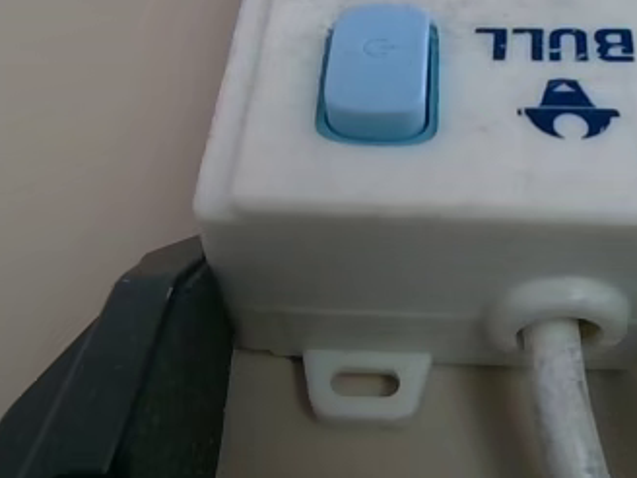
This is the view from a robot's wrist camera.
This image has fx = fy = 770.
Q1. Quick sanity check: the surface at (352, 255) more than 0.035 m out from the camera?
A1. Yes

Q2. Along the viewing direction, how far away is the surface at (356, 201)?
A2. The camera depth at the surface at (356, 201) is 0.075 m.

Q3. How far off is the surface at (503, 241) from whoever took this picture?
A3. The z-distance from the camera to the surface at (503, 241) is 0.076 m.

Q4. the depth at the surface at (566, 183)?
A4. Seen from the camera, the surface at (566, 183) lies at a depth of 0.075 m.

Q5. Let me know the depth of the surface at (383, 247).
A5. The estimated depth of the surface at (383, 247) from the camera is 0.079 m.

